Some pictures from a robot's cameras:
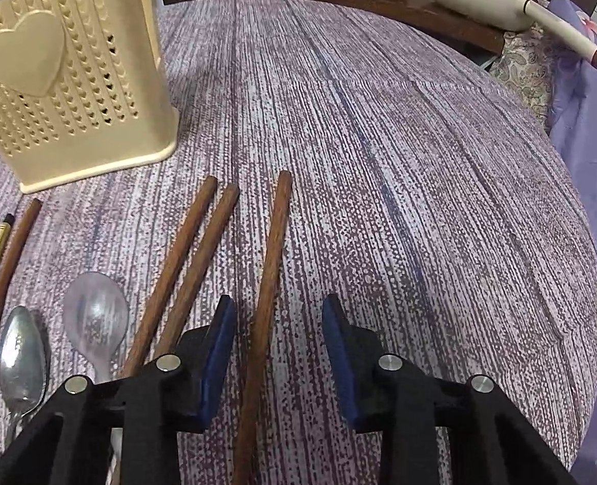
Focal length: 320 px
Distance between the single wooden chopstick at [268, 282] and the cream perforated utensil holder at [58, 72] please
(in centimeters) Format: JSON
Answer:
{"answer_cm": 15.7}
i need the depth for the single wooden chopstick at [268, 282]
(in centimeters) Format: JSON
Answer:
{"answer_cm": 14.0}
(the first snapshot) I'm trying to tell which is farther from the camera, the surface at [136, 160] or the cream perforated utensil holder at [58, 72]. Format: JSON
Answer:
{"answer": "surface at [136, 160]"}
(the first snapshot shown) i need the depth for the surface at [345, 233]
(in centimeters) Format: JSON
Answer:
{"answer_cm": 15.8}
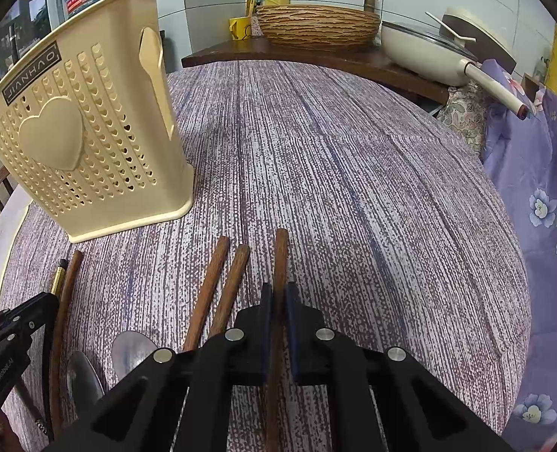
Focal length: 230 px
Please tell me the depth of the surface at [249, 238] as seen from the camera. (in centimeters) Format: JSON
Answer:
{"answer_cm": 15.2}
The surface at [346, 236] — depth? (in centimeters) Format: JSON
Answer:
{"answer_cm": 15.1}
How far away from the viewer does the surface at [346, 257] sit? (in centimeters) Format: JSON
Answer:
{"answer_cm": 14.2}
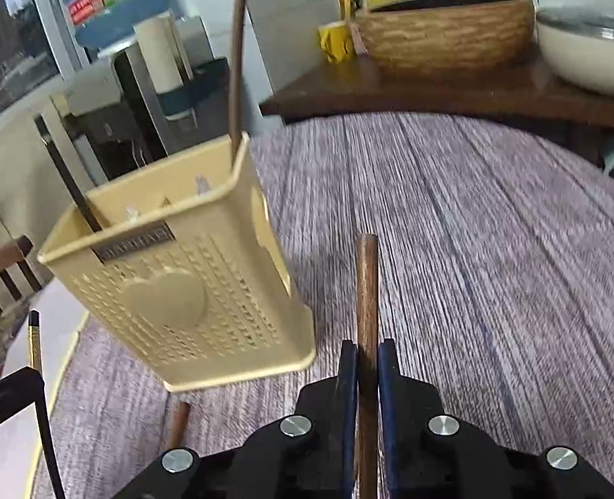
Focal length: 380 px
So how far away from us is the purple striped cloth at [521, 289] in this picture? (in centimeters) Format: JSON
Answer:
{"answer_cm": 25.9}
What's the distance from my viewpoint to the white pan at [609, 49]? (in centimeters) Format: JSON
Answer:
{"answer_cm": 37.5}
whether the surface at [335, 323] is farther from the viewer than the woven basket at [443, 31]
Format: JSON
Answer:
{"answer": false}
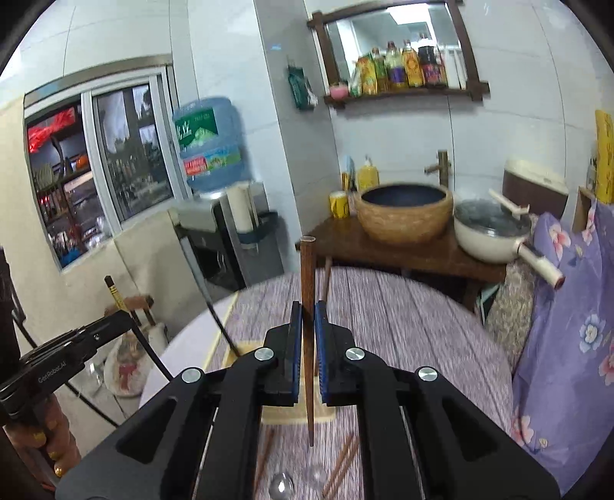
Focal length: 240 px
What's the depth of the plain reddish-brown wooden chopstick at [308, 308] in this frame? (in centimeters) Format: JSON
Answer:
{"answer_cm": 11.9}
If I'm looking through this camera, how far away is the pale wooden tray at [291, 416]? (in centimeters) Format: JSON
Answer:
{"answer_cm": 31.1}
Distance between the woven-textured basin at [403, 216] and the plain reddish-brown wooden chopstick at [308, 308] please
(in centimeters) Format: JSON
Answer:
{"answer_cm": 65.4}
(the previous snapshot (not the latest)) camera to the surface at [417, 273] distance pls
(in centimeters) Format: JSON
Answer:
{"answer_cm": 30.7}
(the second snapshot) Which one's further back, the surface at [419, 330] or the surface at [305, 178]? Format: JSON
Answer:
{"answer": "surface at [305, 178]"}
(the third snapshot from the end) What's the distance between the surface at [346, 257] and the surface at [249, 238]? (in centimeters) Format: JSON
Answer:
{"answer_cm": 6.4}
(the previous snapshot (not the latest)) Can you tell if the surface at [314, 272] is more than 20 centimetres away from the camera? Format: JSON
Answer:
{"answer": true}
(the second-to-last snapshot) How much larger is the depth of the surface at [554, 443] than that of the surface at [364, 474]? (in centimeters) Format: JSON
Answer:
{"answer_cm": 6.2}
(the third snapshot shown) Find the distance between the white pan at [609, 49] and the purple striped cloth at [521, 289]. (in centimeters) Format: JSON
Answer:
{"answer_cm": 44.6}
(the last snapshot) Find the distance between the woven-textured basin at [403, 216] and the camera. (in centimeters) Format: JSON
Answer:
{"answer_cm": 68.7}
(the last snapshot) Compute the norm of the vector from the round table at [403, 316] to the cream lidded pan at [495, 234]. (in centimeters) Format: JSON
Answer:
{"answer_cm": 35.2}
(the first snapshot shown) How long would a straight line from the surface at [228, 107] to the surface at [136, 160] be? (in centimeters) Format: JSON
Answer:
{"answer_cm": 8.1}
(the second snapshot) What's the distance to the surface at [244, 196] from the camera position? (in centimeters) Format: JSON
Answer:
{"answer_cm": 17.3}
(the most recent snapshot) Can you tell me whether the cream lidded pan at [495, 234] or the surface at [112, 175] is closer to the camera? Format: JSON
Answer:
{"answer": "cream lidded pan at [495, 234]"}
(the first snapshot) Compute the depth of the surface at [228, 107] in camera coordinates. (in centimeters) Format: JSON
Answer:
{"answer_cm": 21.6}
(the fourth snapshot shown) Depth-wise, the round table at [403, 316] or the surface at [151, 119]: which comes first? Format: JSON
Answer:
{"answer": "round table at [403, 316]"}
